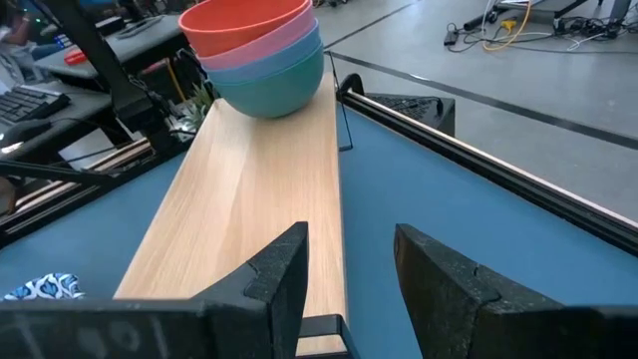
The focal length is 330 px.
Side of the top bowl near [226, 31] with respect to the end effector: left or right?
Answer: My answer: left.
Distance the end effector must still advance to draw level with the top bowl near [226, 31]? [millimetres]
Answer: Roughly 260 mm ahead of the tips.
